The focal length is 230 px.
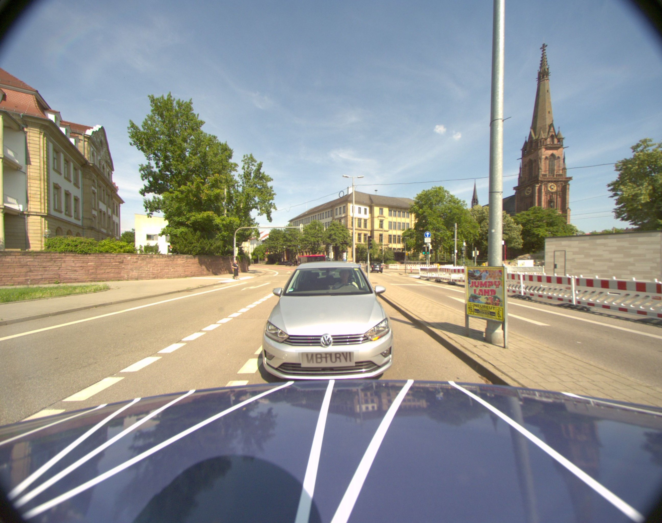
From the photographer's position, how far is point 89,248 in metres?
17.1

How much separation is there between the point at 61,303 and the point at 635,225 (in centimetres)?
6570

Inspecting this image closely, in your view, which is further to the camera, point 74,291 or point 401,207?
point 401,207

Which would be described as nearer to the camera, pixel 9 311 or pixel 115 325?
pixel 115 325

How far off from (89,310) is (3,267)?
497 inches

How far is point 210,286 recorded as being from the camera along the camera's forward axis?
16909mm

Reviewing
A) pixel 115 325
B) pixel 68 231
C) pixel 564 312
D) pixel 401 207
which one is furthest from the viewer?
pixel 401 207

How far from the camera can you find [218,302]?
33.5 feet

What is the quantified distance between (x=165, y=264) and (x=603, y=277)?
30279 mm

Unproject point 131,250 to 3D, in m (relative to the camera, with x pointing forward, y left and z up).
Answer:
(19.19, 16.58, 1.13)

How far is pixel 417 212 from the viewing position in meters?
63.1

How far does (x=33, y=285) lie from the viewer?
15128 mm

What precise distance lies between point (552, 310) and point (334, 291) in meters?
8.24

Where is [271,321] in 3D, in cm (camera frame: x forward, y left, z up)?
(318, 83, -79)

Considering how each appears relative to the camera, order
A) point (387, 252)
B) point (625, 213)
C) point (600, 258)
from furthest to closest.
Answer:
1. point (387, 252)
2. point (625, 213)
3. point (600, 258)

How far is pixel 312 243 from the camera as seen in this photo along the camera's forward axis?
237 feet

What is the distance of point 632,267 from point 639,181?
49058mm

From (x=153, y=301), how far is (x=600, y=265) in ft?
70.5

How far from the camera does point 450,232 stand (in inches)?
2099

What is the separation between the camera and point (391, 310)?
7724 mm

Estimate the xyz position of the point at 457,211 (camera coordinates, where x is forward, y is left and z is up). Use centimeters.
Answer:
(5261, -2829, 1201)

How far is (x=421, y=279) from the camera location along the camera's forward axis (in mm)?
22221
